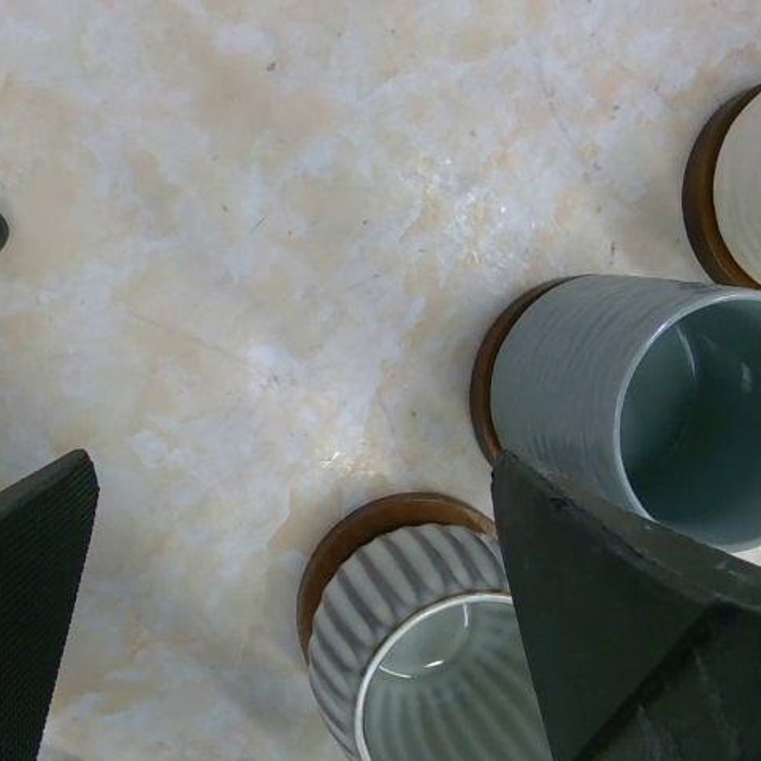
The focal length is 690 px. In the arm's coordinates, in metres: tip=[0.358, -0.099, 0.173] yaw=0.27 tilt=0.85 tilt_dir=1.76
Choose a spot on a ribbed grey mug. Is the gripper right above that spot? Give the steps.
Ribbed grey mug: pixel (671, 384)
Where the gripper would land: (263, 415)
Error right in the picture: about 0.185 m
Error up in the picture: about 0.013 m
Picture right, in the arm's axes = (cos(yaw), sin(yaw)) = (cos(0.27), sin(0.27)) = (0.964, 0.267)
Picture up, in the arm's axes = (-sin(yaw), cos(yaw)) = (-0.267, 0.964)
Move = error right * picture right + error up * picture up = 0.185 * (0.964, 0.267) + 0.013 * (-0.267, 0.964) = (0.175, 0.062) m
New position = tip + move = (0.358, -0.099) + (0.175, 0.062) = (0.533, -0.037) m
Length of the move = sqrt(0.175^2 + 0.062^2) = 0.186 m
Lined up (within 0.02 m)? 0.186 >= 0.02, so no
